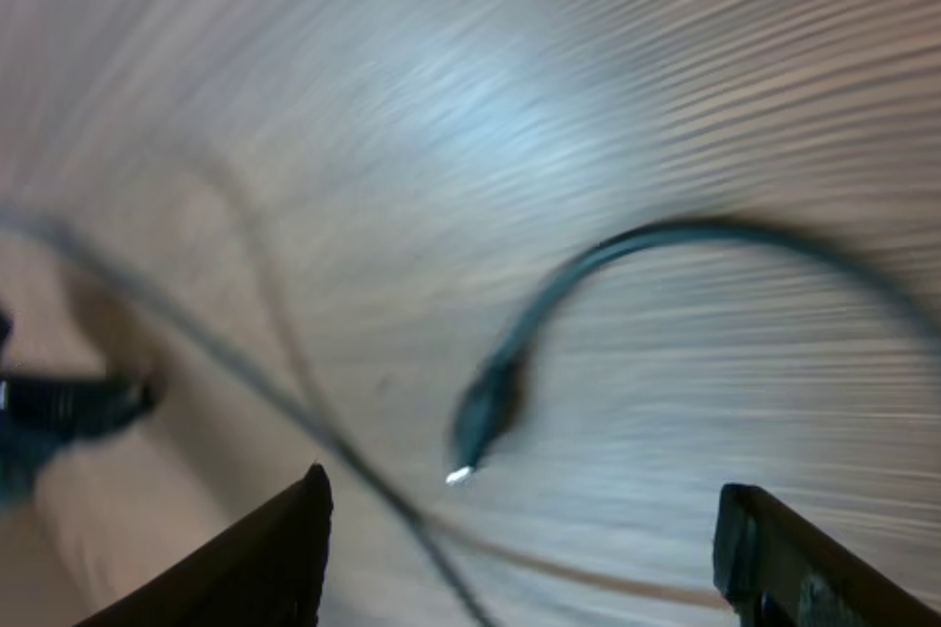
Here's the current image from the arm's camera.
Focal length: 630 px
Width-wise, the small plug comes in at 0.6 inches.
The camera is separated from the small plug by 8.5 inches.
